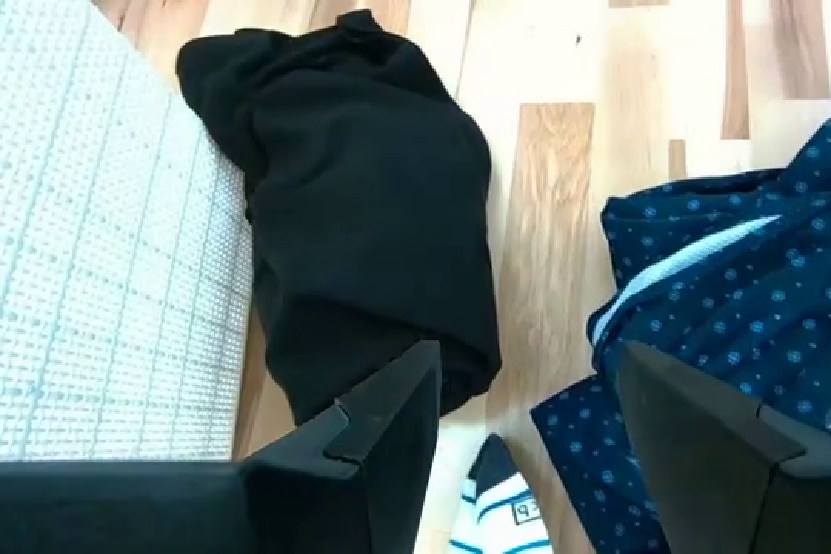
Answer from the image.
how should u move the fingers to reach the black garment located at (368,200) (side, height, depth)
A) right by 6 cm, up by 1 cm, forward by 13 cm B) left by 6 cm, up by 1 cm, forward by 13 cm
B)
